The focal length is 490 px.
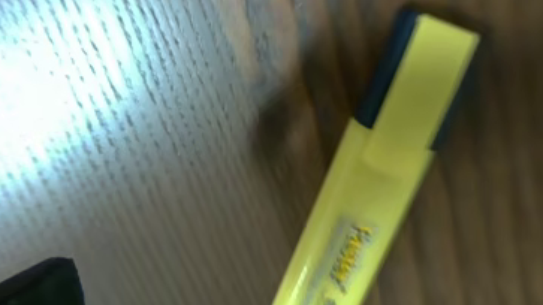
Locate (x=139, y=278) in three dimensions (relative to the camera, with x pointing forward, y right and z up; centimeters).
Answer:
(17.1, -4.4, -4.2)

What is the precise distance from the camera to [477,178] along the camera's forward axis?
147 millimetres

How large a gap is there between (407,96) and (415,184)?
27 millimetres

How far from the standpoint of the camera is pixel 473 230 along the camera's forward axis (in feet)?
0.51

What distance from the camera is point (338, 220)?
5.64 inches

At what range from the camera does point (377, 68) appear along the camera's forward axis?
133mm

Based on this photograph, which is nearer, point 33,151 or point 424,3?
point 424,3

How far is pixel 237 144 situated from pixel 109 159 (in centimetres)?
4.0

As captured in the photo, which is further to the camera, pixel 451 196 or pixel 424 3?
pixel 451 196

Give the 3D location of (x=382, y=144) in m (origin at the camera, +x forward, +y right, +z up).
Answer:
(0.133, 0.031, 0.002)

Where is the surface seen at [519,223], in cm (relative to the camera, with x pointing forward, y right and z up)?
(15.2, 8.0, -2.3)

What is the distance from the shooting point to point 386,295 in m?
0.17

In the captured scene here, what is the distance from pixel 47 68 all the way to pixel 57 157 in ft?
0.09

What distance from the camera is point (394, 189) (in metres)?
0.14

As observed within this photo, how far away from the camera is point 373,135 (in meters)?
0.13

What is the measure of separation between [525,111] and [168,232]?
0.12 meters

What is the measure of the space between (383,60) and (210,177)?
0.06m

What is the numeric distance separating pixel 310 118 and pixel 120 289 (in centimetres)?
8.9

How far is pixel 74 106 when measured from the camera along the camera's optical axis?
0.15 m

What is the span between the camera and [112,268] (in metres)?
0.17
